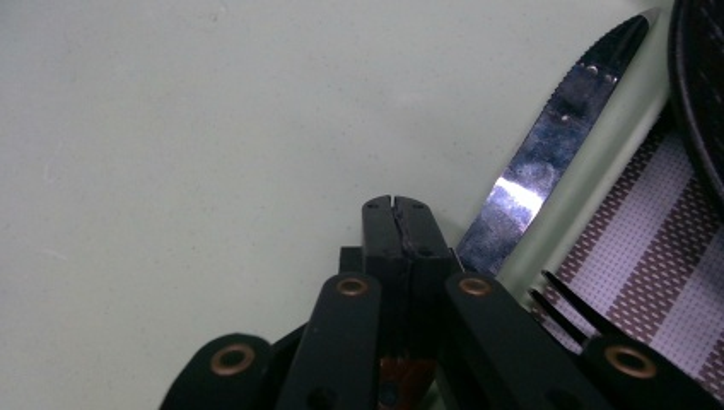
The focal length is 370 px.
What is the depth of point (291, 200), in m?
0.127
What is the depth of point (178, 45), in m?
0.165
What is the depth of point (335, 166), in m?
0.127
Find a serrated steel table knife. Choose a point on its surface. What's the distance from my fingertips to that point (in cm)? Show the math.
Where the fingertips would meet: at (390, 225), depth ≈ 11.2 cm
Serrated steel table knife: at (545, 161), depth ≈ 10.8 cm
Ahead = object depth - fingertip depth = 10.8 - 11.2 = -0.4 cm
Right of the fingertips ≈ 4.5 cm
Down from the fingertips ≈ -1.9 cm
Total distance = √(ahead² + right² + down²) = √((-0.4)² + 4.5² + (-1.9)²) = 4.9 cm
